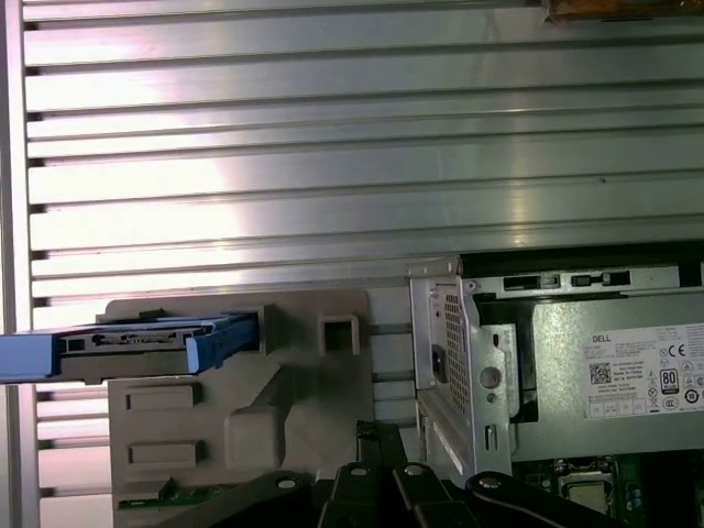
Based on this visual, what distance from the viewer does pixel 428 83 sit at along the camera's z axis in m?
0.37

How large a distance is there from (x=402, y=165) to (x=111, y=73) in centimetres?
26.3

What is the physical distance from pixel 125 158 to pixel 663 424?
41.7cm

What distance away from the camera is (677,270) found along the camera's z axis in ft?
0.66

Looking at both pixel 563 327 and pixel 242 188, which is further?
pixel 242 188

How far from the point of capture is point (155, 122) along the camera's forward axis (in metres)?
0.37

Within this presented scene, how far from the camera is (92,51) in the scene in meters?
0.37

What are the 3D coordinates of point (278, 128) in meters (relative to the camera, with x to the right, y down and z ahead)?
(-0.063, -0.121, 0.371)

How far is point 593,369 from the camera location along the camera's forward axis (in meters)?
0.21

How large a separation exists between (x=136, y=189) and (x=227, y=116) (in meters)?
0.10

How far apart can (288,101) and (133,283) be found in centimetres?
20.3

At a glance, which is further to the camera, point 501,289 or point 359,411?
point 359,411

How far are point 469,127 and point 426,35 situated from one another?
0.289 feet

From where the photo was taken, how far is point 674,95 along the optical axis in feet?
1.24

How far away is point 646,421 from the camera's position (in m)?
0.21

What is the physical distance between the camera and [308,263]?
0.37 metres

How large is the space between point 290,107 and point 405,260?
16.3 centimetres

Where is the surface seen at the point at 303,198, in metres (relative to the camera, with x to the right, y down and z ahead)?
(-0.042, -0.060, 0.370)

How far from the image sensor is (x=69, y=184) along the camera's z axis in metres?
0.37

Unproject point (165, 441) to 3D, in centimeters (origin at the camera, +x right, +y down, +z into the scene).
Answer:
(-15.2, 14.0, 35.2)

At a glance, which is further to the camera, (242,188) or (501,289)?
(242,188)
